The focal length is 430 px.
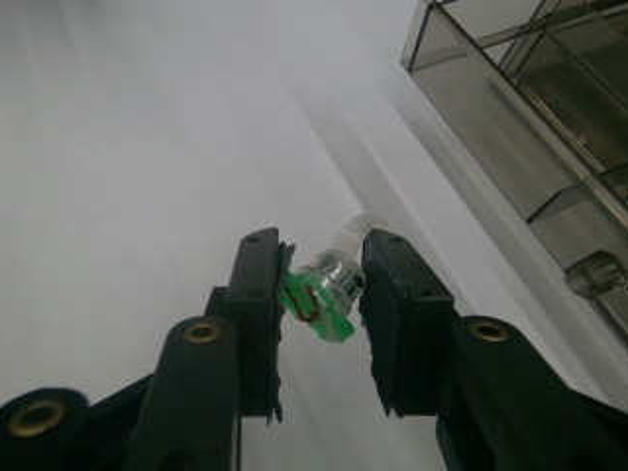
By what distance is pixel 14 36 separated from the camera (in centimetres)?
19.4

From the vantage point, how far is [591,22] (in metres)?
0.185

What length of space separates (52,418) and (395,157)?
0.533ft

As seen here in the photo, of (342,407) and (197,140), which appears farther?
(197,140)

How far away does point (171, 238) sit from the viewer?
15.4 cm

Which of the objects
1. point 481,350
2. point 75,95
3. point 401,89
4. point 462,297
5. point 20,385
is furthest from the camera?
point 401,89

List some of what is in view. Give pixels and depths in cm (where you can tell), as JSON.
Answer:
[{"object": "clear handle", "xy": [627, 314]}, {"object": "white counter", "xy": [65, 146], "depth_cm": 16.7}]

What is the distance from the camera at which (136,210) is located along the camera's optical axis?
158mm

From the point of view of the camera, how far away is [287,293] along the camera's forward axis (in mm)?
88

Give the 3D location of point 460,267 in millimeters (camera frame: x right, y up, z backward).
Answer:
(55, -12, -165)

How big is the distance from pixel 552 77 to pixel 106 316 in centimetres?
20.5

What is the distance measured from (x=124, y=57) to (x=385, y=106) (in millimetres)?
126

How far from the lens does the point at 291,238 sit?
0.161m

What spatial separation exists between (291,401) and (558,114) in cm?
16.8

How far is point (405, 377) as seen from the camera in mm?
74

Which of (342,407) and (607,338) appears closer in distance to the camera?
(342,407)

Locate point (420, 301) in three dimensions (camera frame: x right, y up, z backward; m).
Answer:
(0.017, -0.011, -0.070)

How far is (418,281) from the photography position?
0.248 ft
